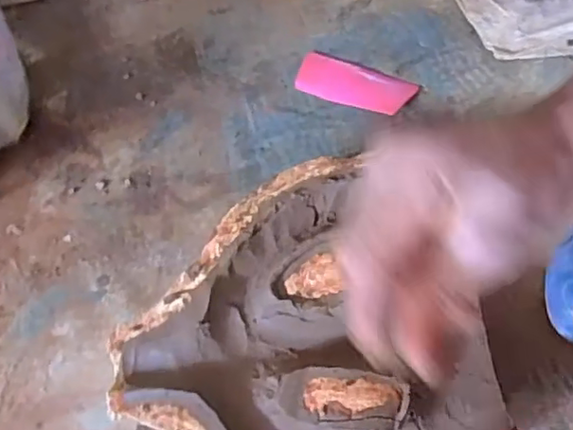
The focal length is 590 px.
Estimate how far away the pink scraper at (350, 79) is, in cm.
56.1
